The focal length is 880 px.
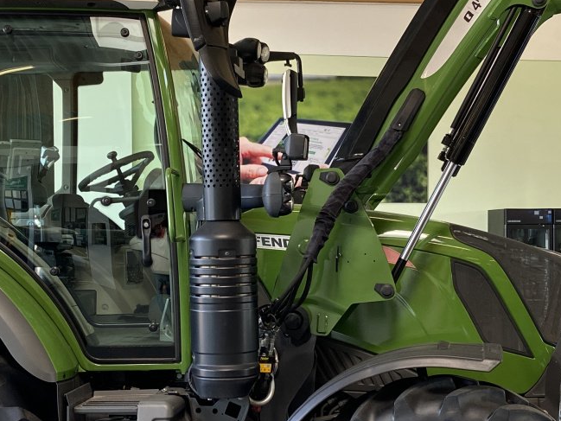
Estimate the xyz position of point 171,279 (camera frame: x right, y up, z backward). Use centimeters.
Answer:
(-38, -24, -306)

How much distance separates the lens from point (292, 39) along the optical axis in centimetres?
965

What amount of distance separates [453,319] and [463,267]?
193mm

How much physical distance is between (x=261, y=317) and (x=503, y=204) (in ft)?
24.6

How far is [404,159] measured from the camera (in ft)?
10.2

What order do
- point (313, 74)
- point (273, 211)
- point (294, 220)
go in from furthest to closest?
point (313, 74), point (294, 220), point (273, 211)

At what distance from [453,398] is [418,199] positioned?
23.0ft

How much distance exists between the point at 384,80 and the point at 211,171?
744 millimetres

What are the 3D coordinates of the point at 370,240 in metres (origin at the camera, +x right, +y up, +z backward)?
(0.31, -0.11, -3.06)

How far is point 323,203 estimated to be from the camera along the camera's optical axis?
9.99ft

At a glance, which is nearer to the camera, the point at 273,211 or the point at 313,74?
the point at 273,211

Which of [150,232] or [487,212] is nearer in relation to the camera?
[150,232]

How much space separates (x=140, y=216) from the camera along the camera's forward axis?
3104 millimetres

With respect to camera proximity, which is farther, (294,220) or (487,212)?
(487,212)

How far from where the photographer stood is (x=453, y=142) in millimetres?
3049

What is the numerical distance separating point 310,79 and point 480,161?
2.19 metres

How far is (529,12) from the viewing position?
117 inches

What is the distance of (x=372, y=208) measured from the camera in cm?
323

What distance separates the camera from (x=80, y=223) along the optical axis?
123 inches

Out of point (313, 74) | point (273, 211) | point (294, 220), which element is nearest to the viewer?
point (273, 211)

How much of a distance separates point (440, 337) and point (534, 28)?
1.13m

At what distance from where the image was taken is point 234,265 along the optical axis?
8.96 feet

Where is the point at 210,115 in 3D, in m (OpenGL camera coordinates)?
(-0.21, 0.29, -2.71)
